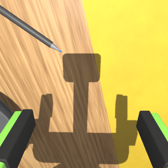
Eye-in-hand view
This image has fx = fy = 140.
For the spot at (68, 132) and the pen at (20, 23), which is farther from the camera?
The spot at (68, 132)
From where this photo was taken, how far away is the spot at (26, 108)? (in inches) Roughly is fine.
8 inches
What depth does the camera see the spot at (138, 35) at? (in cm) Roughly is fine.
16 centimetres
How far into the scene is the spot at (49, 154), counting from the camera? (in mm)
259 millimetres
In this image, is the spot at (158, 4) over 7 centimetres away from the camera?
Yep
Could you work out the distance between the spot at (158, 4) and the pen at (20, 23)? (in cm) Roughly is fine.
14 centimetres
